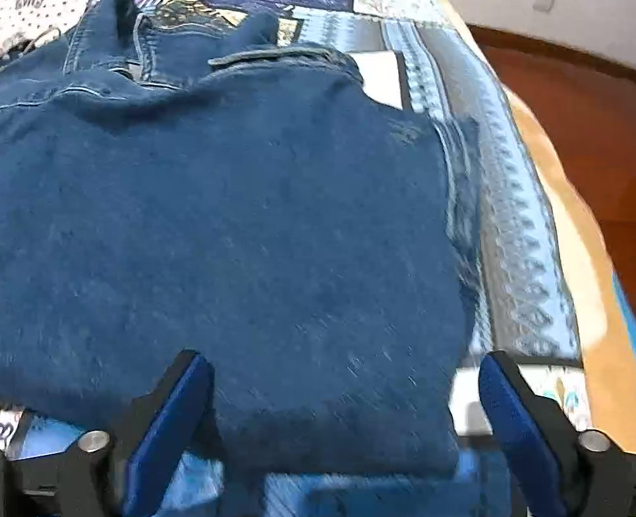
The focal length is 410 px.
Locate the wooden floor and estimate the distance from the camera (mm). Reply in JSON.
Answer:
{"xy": [604, 95], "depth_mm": 1212}

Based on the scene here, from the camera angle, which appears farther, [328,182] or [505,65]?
[505,65]

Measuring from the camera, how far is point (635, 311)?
0.742 metres

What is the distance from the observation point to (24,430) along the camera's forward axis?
0.422 ft

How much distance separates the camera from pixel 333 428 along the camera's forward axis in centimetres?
12.5

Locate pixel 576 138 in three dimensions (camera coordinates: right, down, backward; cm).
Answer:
(81.3, -38.2, -105.7)

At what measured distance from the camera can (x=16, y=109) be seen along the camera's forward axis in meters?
0.221

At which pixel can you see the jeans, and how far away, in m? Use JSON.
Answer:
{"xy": [169, 227], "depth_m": 0.173}

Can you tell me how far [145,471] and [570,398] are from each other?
0.554 ft

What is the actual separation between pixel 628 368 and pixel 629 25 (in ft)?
5.909

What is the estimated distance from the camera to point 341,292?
14.7cm

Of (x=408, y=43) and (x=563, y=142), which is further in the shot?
(x=563, y=142)

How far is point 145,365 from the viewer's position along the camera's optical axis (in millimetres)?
133

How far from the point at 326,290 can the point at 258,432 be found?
0.185 feet

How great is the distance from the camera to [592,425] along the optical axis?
0.477 ft

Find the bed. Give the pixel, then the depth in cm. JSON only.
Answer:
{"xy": [519, 227], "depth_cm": 20.1}

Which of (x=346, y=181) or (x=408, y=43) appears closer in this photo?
(x=346, y=181)

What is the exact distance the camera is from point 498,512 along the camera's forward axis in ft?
0.408

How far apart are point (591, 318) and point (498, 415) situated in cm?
13.2

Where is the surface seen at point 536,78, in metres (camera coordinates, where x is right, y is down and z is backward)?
(0.790, -0.661, -1.224)
